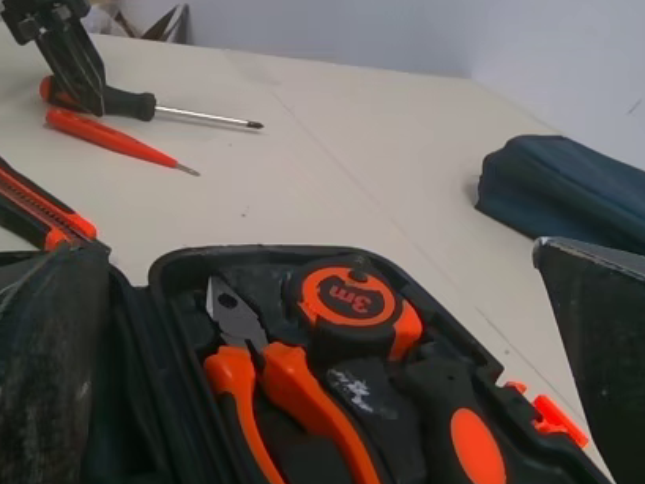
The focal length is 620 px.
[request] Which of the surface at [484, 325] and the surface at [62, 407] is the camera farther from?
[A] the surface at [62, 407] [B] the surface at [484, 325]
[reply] B
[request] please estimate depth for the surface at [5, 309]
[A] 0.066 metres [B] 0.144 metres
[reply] A
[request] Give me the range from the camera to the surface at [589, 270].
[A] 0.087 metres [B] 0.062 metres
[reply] A
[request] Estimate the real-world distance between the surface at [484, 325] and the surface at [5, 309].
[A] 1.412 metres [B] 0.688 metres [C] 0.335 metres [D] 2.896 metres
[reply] C
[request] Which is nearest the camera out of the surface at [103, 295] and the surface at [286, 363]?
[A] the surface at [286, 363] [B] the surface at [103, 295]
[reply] B
